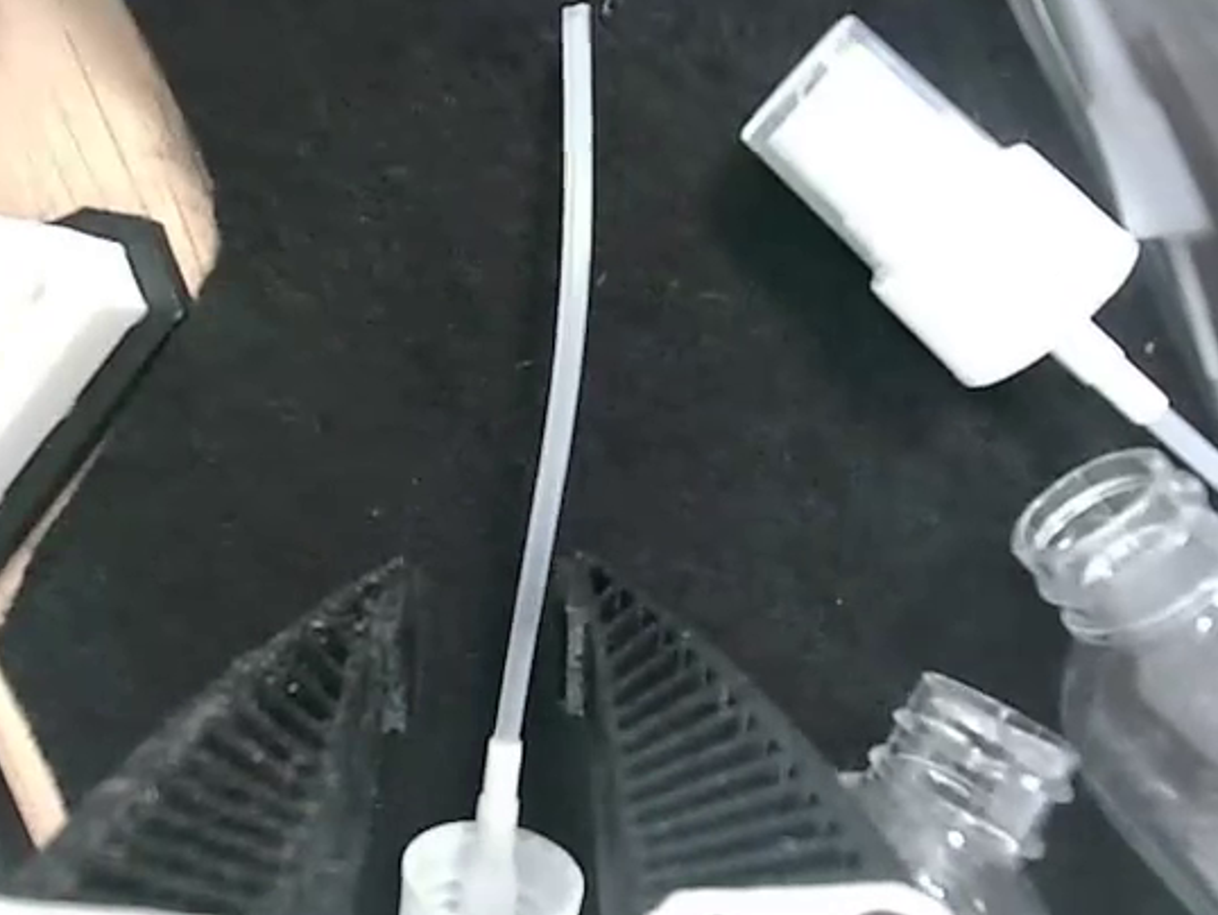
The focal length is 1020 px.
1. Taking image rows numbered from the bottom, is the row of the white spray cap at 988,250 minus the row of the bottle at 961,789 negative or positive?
positive
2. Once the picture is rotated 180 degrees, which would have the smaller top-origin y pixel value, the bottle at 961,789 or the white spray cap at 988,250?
the bottle
